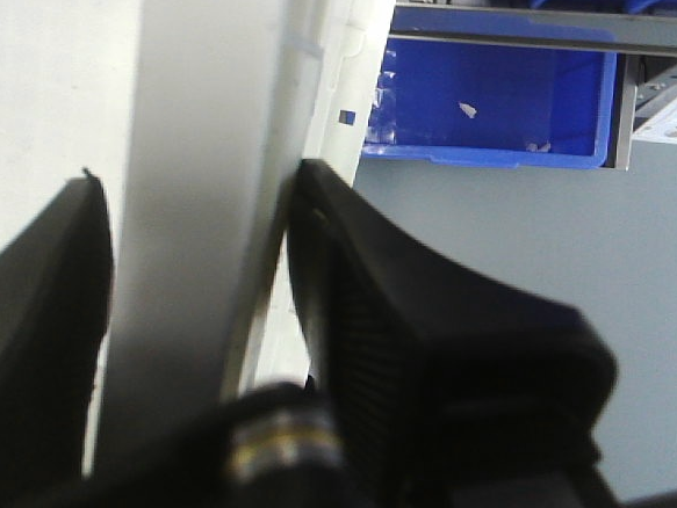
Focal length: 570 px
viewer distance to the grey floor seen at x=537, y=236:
111 cm
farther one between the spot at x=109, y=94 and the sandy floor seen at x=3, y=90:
sandy floor not visible
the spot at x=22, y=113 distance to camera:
30 cm
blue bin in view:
true
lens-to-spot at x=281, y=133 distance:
10 cm
